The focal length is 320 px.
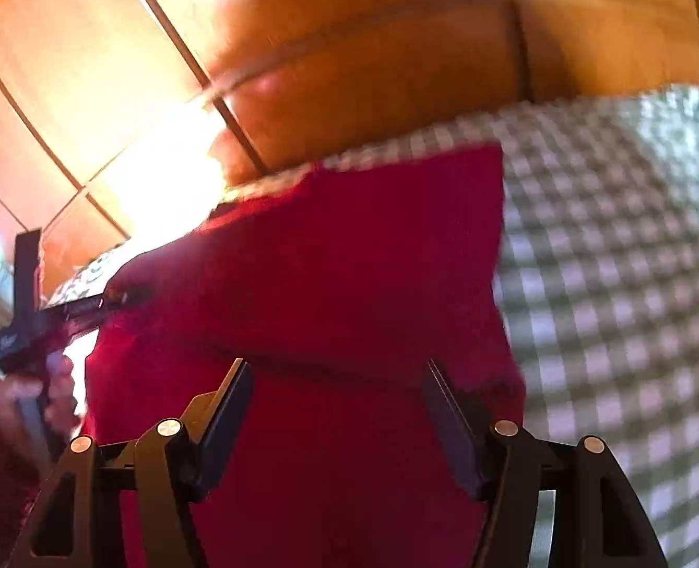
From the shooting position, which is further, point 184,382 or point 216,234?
point 216,234

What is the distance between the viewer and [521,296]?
0.179 metres

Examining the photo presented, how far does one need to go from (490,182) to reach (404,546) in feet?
0.771

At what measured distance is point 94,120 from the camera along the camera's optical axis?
13.66 inches

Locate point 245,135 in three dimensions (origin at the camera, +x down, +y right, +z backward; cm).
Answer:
(-21.2, -14.7, -40.8)

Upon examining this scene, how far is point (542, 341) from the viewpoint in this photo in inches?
6.27

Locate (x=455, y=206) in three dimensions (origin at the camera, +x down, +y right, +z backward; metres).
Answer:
(-0.055, 0.076, -0.217)

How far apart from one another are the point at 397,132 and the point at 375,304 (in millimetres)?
290

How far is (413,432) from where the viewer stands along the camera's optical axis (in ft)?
0.495

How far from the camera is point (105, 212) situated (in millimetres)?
507

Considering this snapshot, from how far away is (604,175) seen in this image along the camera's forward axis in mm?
201

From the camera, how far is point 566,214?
0.650 ft

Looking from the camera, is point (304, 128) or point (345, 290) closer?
point (345, 290)

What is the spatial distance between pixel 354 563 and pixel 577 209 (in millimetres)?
273

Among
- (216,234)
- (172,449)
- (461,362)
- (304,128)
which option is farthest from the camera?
(304,128)

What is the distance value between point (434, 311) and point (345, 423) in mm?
82

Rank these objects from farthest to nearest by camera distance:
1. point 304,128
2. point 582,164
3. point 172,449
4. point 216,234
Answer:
point 304,128 > point 216,234 > point 582,164 > point 172,449

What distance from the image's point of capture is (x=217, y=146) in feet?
1.388

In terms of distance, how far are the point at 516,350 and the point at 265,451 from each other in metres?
0.159

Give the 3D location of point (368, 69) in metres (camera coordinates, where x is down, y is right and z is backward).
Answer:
(-0.259, 0.025, -0.327)

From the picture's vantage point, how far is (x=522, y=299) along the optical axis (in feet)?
0.585

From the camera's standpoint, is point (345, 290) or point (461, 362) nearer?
point (461, 362)

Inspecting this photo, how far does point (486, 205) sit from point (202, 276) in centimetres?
25.2
